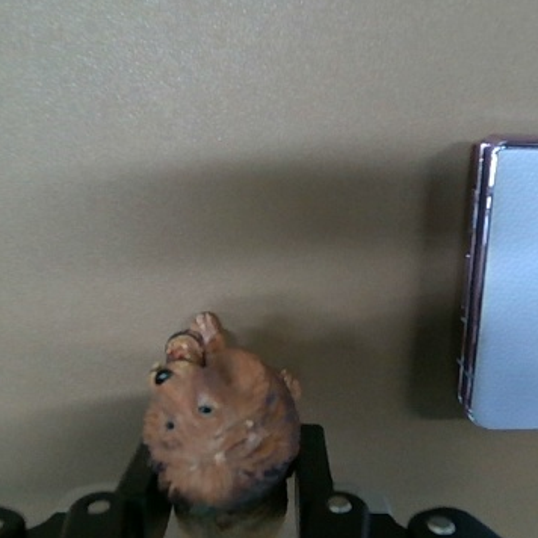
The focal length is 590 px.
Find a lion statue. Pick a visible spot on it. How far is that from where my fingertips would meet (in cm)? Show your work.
Where the fingertips would meet: at (232, 460), depth ≈ 16.4 cm
Lion statue: at (221, 432), depth ≈ 12.5 cm
Ahead = object depth − fingertip depth = 12.5 − 16.4 = -3.9 cm
Right of the fingertips ≈ 0.0 cm
Down from the fingertips ≈ -2.1 cm
Total distance = √(ahead² + right² + down²) = √((-3.9)² + 0.0² + (-2.1)²) = 4.4 cm
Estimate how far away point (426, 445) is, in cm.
19.3
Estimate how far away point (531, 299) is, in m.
0.169
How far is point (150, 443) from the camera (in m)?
0.128
